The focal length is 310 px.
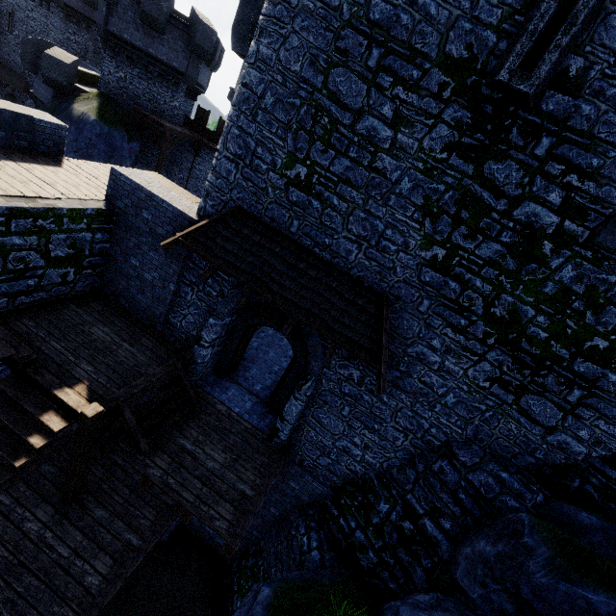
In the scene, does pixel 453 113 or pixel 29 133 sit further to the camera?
pixel 29 133

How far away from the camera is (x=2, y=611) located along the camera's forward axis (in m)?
5.93

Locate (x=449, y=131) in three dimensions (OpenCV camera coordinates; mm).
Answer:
(2686, -3364, 5867)

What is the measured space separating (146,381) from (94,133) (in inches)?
757

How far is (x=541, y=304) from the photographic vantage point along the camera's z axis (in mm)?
6145

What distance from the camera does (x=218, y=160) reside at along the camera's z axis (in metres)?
7.64

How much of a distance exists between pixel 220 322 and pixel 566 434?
865 centimetres

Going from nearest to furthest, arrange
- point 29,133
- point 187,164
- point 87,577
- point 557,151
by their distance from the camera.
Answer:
point 557,151 → point 87,577 → point 29,133 → point 187,164

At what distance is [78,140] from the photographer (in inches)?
749

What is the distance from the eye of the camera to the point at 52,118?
963cm

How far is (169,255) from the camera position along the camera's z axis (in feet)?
28.4

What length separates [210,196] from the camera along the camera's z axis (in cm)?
791

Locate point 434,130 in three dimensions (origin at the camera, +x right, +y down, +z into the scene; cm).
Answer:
(244, -342, 594)

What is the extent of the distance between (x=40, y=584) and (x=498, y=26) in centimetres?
1381

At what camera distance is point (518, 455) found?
7.11m

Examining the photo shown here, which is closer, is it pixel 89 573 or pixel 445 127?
pixel 445 127

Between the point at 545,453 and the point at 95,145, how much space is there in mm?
25950

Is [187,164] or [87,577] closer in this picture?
[87,577]

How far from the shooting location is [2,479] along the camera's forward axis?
18.6ft

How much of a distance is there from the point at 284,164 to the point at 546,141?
5.02m

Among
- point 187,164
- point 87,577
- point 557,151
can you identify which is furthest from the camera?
point 187,164

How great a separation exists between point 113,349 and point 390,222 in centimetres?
777

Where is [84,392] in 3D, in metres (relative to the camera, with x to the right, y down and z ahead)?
(-5.03, 1.89, 6.93)
